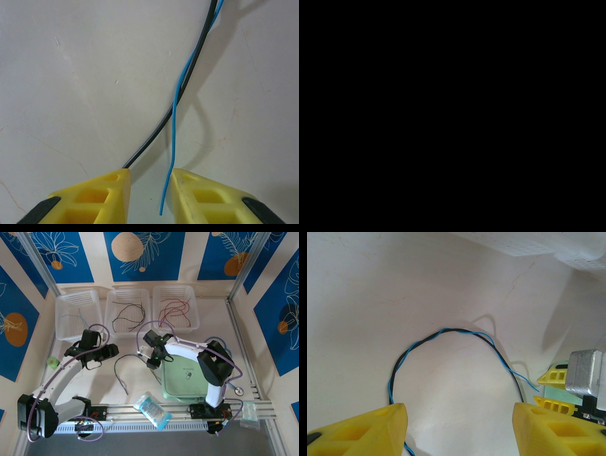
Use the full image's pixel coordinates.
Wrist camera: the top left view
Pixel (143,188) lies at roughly 126 millimeters from the camera.
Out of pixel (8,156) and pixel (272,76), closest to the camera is pixel (272,76).
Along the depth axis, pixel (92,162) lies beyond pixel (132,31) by 21 millimeters.
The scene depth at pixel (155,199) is 127 millimeters.
